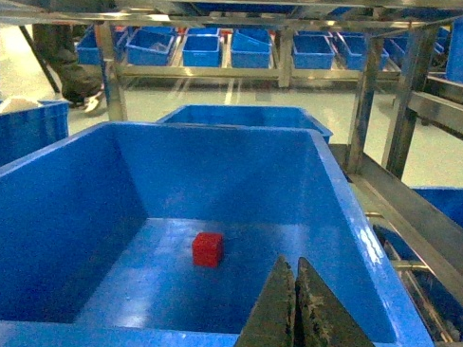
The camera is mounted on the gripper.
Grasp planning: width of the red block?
Best guess: 0.041 meters.
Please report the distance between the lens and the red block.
The depth is 0.521 meters.
